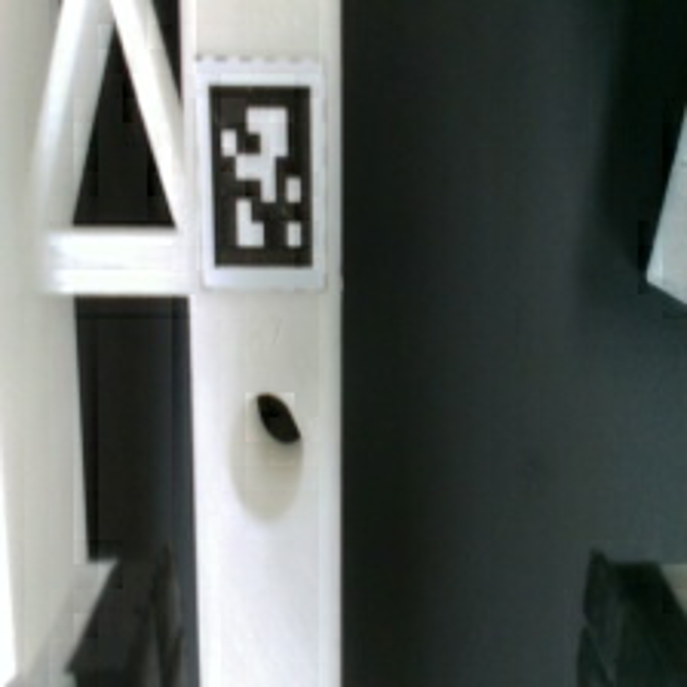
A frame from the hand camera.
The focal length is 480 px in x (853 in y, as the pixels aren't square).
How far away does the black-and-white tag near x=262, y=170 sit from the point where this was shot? 3.8 in.
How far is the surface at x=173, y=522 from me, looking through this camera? 5.2 in.
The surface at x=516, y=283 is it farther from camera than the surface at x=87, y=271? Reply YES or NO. YES.
